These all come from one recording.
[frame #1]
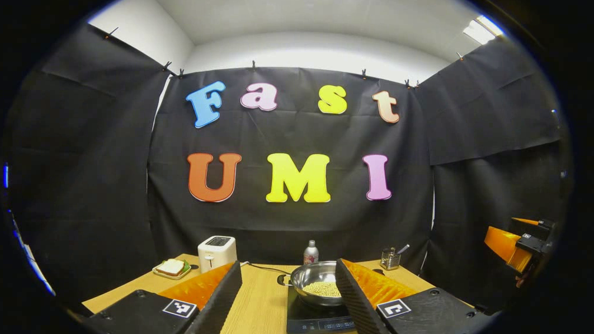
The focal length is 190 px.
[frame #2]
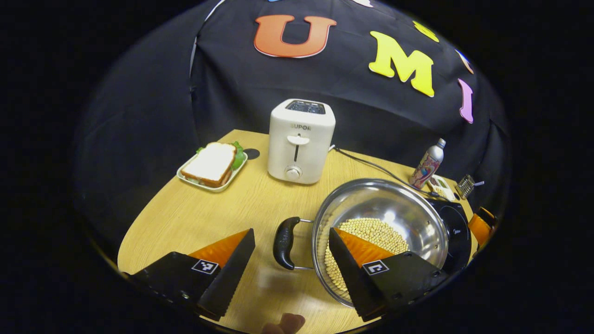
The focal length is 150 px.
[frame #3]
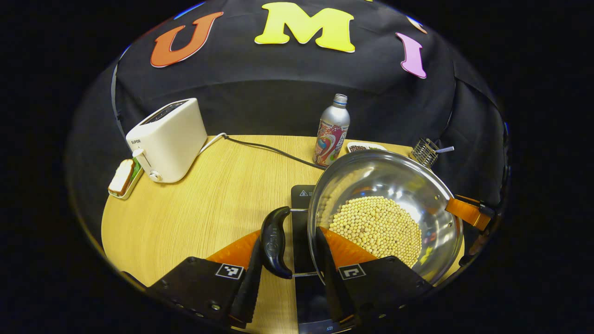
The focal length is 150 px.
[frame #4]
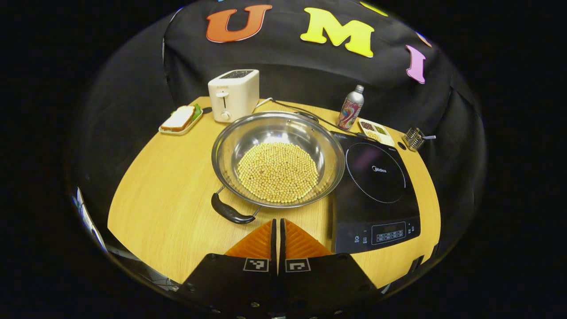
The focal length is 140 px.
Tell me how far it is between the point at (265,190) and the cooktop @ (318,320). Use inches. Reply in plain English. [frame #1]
In the real scene, the point at (265,190) and the cooktop @ (318,320) are separated by 30.0 inches, point to point.

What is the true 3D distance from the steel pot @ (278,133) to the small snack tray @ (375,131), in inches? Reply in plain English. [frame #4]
The steel pot @ (278,133) and the small snack tray @ (375,131) are 15.5 inches apart.

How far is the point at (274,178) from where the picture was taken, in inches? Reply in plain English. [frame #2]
Along the camera's viewing axis, the point at (274,178) is 12.3 inches out.

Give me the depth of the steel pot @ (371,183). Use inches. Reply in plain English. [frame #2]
Relative to the camera, the steel pot @ (371,183) sits at a depth of 8.9 inches.

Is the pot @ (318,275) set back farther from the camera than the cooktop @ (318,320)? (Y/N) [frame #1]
Y.

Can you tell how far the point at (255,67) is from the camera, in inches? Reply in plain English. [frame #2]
Seen from the camera, the point at (255,67) lies at a depth of 16.2 inches.

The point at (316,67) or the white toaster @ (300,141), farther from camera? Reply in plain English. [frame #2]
Seen from the camera, of the point at (316,67) and the white toaster @ (300,141) the further one is the point at (316,67).

